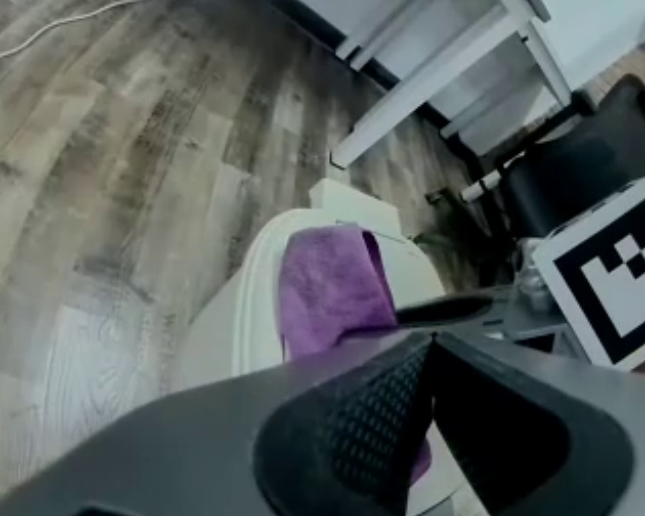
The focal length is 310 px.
Input: Which is nearer in depth, point (x=633, y=400) or point (x=607, y=54)?
Output: Point (x=633, y=400) is the nearer one.
Input: Which is nearer in depth, point (x=508, y=193) or point (x=449, y=209)?
Output: Point (x=508, y=193) is the nearer one.
Input: Which is nearer in depth, point (x=543, y=48) or point (x=482, y=72)?
Output: Point (x=543, y=48) is the nearer one.
Input: What's the depth of point (x=279, y=127) in this frame, in centimeters?
Output: Looks like 87.6 centimetres.
Input: Can you measure point (x=607, y=54) to point (x=449, y=209), in centimeters?
Output: 127.9 centimetres
